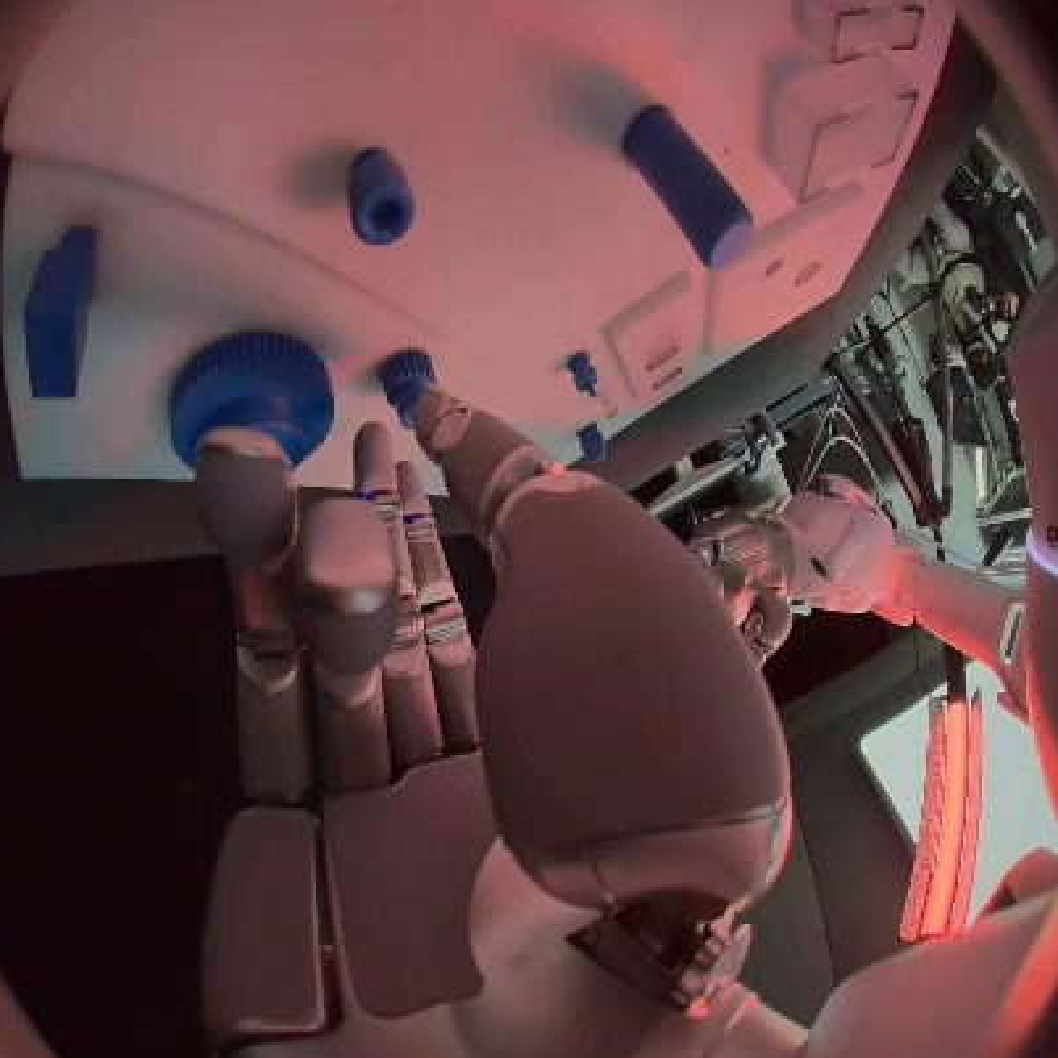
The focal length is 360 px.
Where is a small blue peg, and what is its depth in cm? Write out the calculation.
Location: (409, 380)
Edges: (387, 399), (434, 375)
Size in pixels = √((434 − 387)² + (399 − 375)²) = 53 px
True size ≈ 2.0 cm
Distance from the camera = focal length × true size / size in pixels = 360 × 2.0 / 53 = 13.6 cm
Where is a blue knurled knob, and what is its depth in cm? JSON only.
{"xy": [248, 393], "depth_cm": 9.3}
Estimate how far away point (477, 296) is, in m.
0.123
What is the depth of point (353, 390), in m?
0.137
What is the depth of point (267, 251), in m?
0.070
